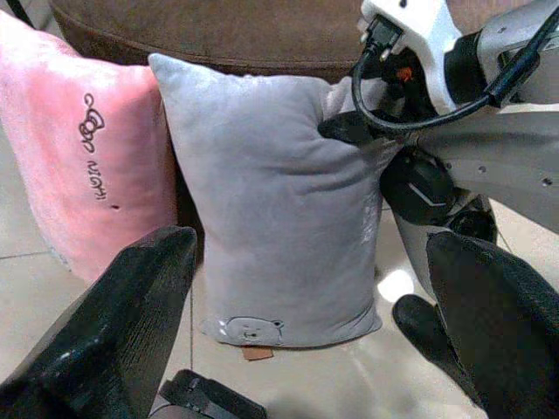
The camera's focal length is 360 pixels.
**Give the pixel coordinates of the grey pillow. Not visible? Then just say 'none'.**
272,210

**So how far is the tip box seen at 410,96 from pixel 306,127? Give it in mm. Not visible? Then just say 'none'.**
none

